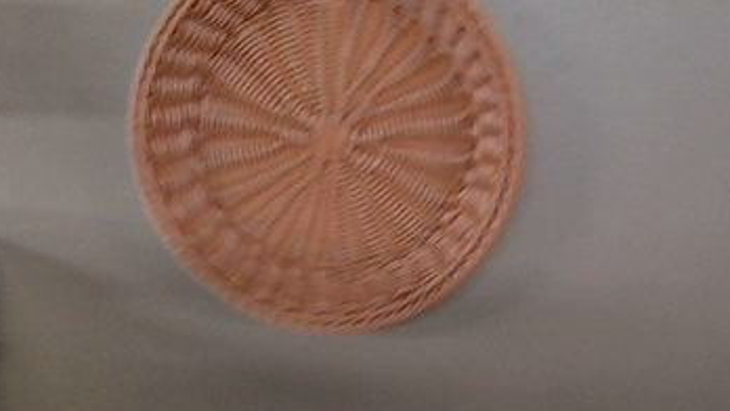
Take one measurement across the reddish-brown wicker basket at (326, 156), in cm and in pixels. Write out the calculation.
True size: about 29.4 cm
Opposite edges: (129, 132), (525, 132)
Size in pixels = 525 - 129 = 396 px
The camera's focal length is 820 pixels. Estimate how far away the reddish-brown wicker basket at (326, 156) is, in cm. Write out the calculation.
Distance from the camera = focal length * true size / size in pixels = 820 * 29.4 / 396 = 60.9 cm
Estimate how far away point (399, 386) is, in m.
0.703
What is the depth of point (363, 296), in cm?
64.9
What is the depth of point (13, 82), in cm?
65.4
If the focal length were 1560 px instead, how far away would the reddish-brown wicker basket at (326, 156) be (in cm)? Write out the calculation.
Distance from the camera = focal length * true size / size in pixels = 1560 * 29.4 / 396 = 115.8 cm
